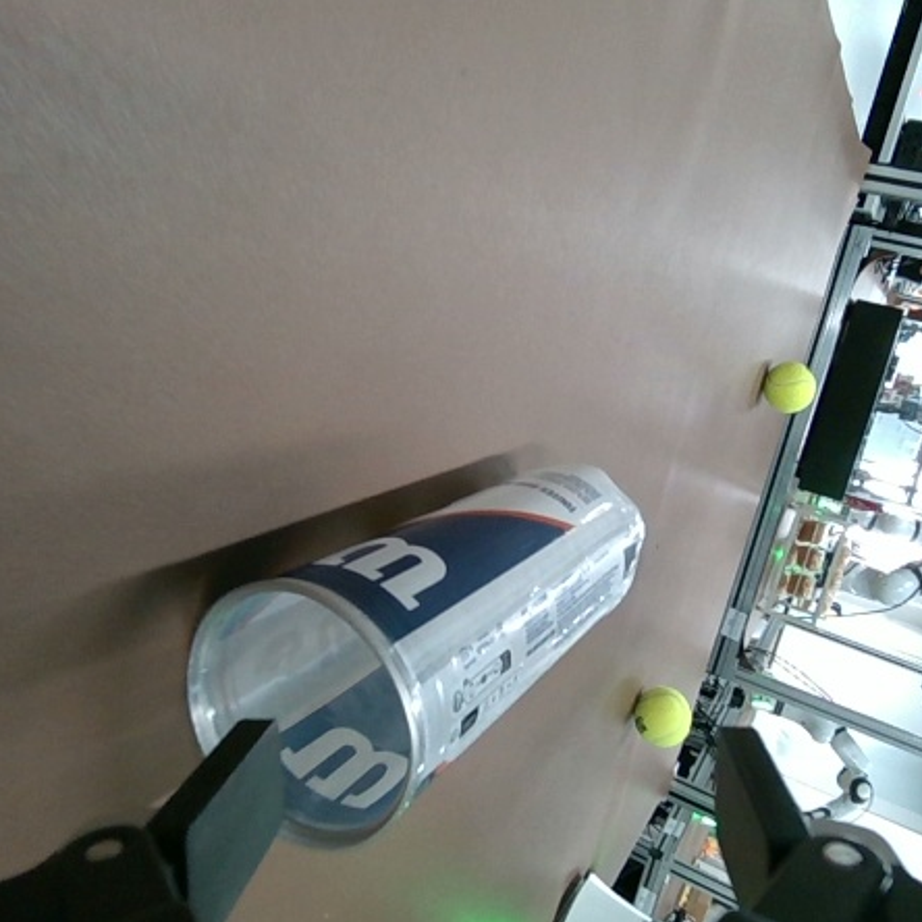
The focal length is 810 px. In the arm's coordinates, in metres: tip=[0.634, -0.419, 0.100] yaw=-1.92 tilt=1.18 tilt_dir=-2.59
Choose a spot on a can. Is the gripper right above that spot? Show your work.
Can: pixel (389, 648)
Spot straight below the gripper: (134, 601)
Offset right in the image ≈ 0.024 m
Offset up in the image ≈ -0.014 m
Image right, in the arm's axes = (cos(yaw), sin(yaw)) = (cos(-1.92), sin(-1.92)) = (-0.342, -0.940)
Image up, in the arm's axes = (-sin(yaw), cos(yaw)) = (0.940, -0.342)
Move = offset right * image right + offset up * image up = 0.024 * (-0.342, -0.940) + (-0.014) * (0.940, -0.342) = (-0.021, -0.018) m
New position = tip + move = (0.634, -0.419) + (-0.021, -0.018) = (0.613, -0.437) m
Length of the move = sqrt((-0.021)^2 + (-0.018)^2) = 0.028 m
Lined up (within 0.02 m)? 0.028 >= 0.02, so no
